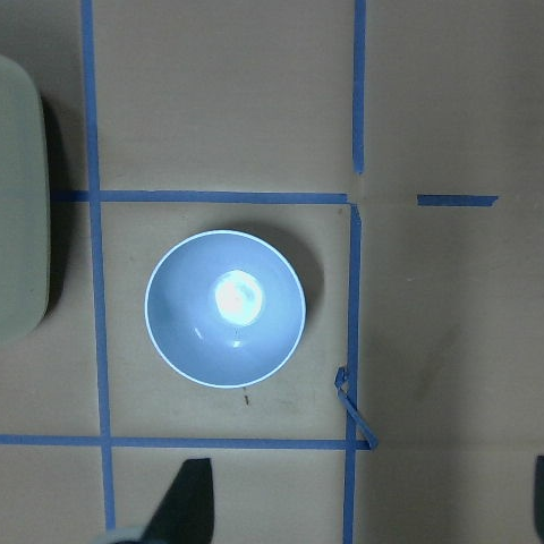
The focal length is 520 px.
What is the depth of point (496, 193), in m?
0.479
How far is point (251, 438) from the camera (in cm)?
51.8
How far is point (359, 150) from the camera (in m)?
0.475
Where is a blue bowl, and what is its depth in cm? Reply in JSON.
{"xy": [223, 300], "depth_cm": 49.5}
